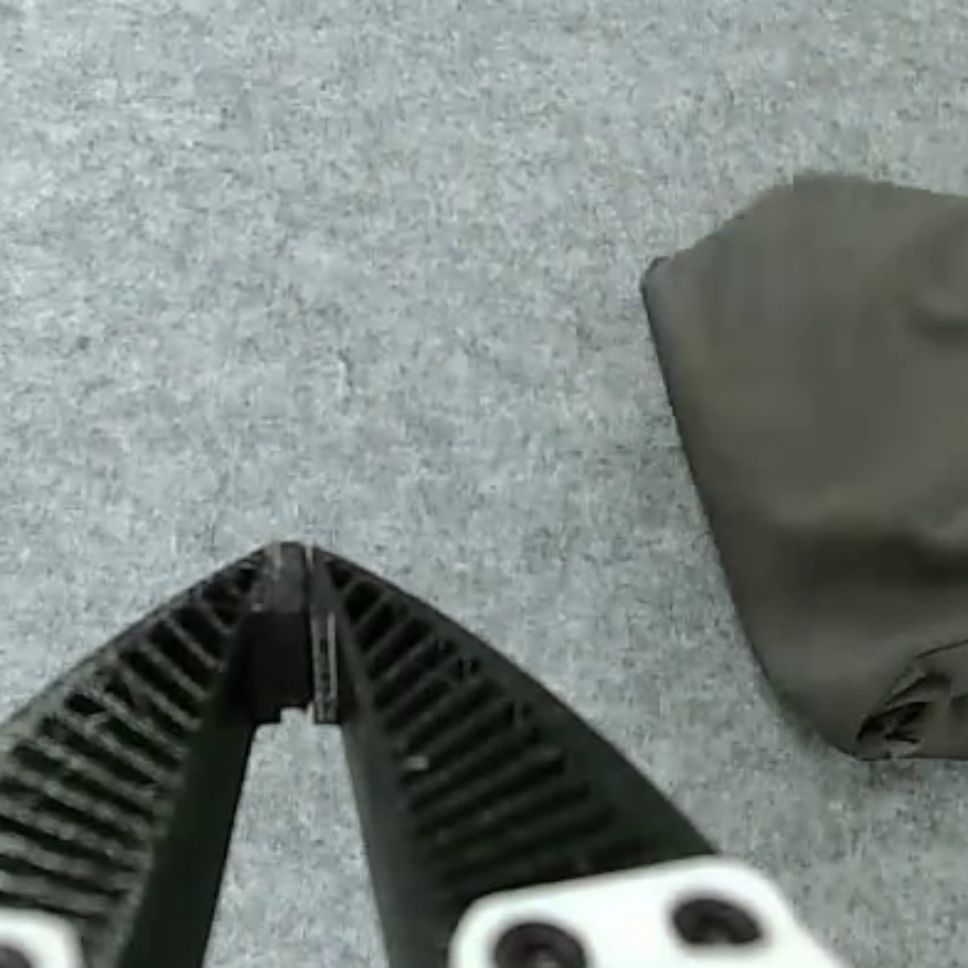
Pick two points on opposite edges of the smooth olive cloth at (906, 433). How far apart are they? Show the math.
True size ≈ 16.7 cm
Endpoints: (906, 190), (906, 754)
Apparent size = 754 - 190 = 564 px
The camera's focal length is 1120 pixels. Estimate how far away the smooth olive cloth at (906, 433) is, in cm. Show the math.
Distance = focal length × true size / apparent size = 1120 × 16.7 / 564 = 33.2 cm
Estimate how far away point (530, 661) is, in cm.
32.5
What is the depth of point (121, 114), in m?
0.354
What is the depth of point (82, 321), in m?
0.341
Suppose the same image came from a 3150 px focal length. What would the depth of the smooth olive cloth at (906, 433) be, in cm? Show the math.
Distance = focal length × true size / apparent size = 3150 × 16.7 / 564 = 93.3 cm
